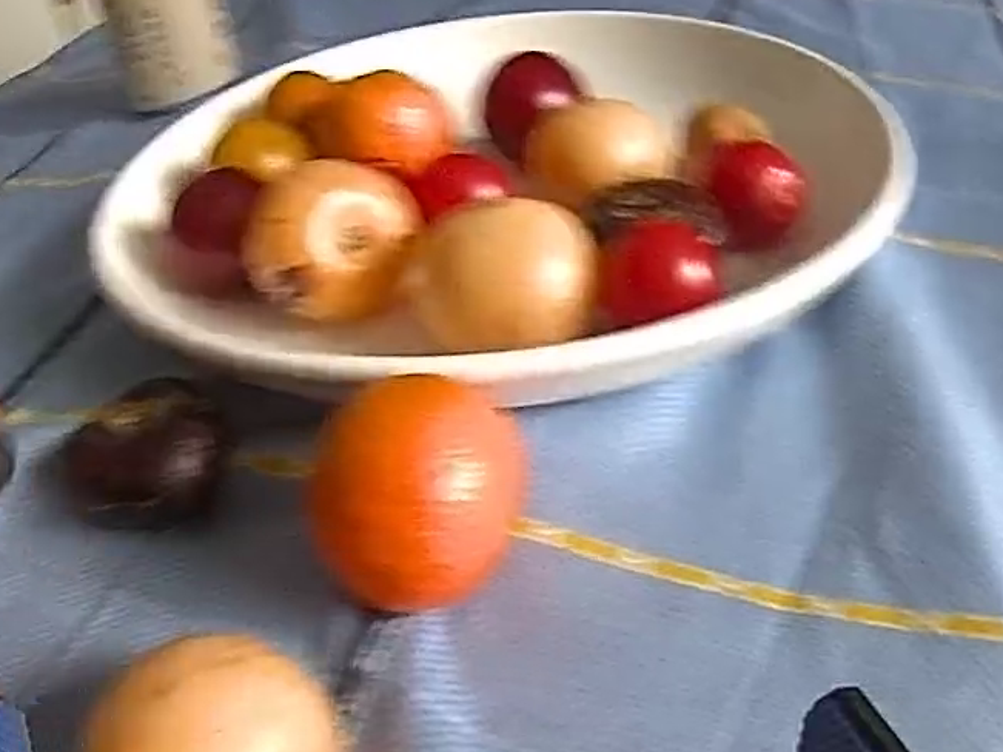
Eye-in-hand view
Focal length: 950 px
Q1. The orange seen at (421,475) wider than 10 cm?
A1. no

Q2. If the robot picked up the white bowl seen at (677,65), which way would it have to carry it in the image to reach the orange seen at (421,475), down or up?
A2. down

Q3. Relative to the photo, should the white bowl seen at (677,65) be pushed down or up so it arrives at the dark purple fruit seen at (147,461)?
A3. down

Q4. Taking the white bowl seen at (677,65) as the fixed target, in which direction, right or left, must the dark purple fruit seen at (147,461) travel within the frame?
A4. right

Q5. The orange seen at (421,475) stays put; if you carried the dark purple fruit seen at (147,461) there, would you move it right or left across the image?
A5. right

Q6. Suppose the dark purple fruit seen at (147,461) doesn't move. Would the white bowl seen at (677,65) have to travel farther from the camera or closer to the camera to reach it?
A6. closer

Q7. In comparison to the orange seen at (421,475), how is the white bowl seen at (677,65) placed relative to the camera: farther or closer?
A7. farther

